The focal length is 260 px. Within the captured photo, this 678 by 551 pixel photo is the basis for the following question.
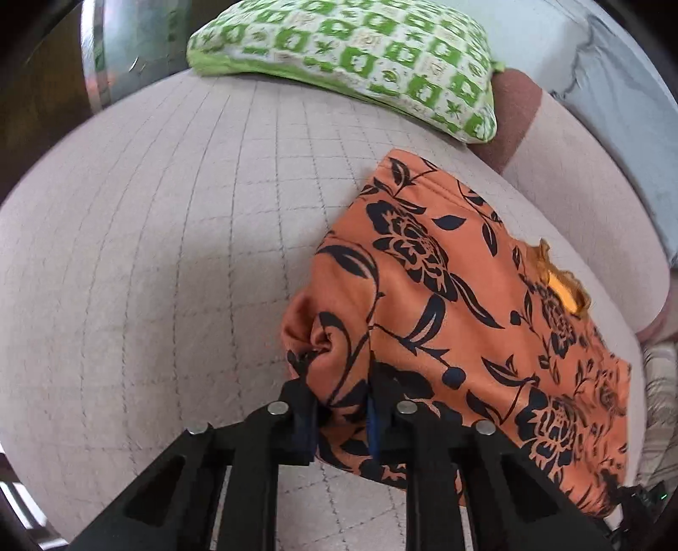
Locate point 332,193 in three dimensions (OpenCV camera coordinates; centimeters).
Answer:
(-0.5, -7.8, 20.3)

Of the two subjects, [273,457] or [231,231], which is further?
[231,231]

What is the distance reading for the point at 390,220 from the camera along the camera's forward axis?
0.147 metres

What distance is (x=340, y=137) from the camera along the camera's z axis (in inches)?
9.91

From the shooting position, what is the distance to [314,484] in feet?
0.335

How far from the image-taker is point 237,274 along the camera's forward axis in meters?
0.148

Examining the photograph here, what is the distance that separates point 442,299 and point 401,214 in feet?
0.209

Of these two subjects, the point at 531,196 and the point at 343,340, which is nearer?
the point at 343,340

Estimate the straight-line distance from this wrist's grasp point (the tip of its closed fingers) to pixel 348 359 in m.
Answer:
0.039

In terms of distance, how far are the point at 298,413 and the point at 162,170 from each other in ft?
0.723

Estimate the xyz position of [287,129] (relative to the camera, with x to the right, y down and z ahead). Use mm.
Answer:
(-53, -169, 235)

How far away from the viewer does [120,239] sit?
0.133 m

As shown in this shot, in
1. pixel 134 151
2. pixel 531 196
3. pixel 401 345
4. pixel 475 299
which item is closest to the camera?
pixel 401 345

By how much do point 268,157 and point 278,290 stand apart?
0.134m

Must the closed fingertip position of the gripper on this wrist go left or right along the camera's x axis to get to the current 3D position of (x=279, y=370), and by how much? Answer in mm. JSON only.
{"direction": "left", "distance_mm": 30}

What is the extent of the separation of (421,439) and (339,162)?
232 millimetres

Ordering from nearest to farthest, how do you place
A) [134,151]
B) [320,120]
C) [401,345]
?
[401,345] < [134,151] < [320,120]

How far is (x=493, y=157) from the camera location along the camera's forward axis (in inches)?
14.78

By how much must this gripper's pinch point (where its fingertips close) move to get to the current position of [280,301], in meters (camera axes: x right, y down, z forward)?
(-0.033, -0.028, 0.017)

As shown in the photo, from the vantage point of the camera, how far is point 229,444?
63 millimetres

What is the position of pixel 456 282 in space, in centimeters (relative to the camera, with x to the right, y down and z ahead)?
(7.3, -0.4, 14.8)

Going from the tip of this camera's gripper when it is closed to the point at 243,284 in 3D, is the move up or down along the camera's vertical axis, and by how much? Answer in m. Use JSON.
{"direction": "up", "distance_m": 0.038}

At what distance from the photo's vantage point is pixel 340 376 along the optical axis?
90mm

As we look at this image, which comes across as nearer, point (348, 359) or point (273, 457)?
point (273, 457)

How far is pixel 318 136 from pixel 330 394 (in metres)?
0.251

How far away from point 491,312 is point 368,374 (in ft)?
0.332

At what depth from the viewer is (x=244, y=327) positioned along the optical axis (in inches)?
5.30
